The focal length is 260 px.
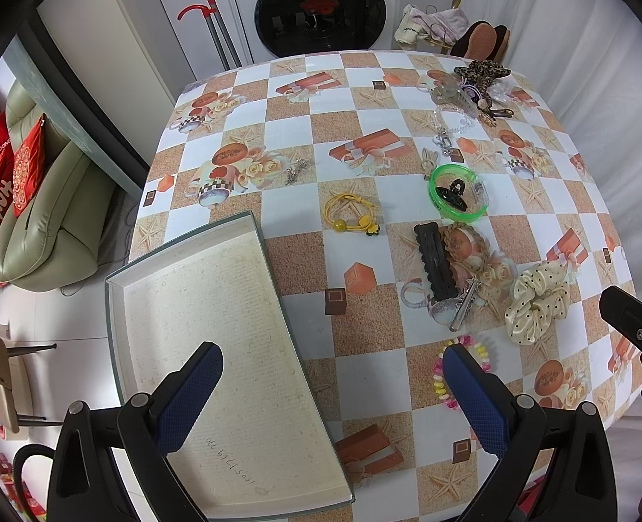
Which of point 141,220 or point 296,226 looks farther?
point 141,220

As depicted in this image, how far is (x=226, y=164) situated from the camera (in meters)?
0.322

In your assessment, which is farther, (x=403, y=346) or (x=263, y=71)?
(x=263, y=71)

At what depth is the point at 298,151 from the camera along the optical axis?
12.49 inches

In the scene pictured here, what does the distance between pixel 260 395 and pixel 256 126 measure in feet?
1.140

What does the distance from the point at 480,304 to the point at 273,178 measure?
0.275 metres

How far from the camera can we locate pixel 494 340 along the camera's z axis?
0.220 m

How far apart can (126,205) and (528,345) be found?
1516 mm

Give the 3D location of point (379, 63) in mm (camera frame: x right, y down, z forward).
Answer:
(102, -362, 374)

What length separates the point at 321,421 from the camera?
0.602 feet

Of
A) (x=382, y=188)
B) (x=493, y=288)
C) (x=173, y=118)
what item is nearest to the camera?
(x=493, y=288)

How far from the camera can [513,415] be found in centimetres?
5.3

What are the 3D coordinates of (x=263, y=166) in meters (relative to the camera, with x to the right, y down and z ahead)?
(-0.073, -0.120, 0.314)

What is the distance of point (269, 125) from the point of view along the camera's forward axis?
339 millimetres

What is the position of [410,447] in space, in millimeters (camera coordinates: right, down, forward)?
(84, 177, 194)

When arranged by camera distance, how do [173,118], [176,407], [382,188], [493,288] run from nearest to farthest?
[176,407] → [493,288] → [382,188] → [173,118]

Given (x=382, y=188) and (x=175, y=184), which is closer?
(x=382, y=188)

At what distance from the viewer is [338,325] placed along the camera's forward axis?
0.242 m

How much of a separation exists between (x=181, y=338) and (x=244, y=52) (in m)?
1.078

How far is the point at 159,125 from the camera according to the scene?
29.60 inches

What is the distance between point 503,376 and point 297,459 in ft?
0.733

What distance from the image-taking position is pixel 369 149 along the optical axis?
309 millimetres

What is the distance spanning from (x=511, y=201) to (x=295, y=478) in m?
0.405
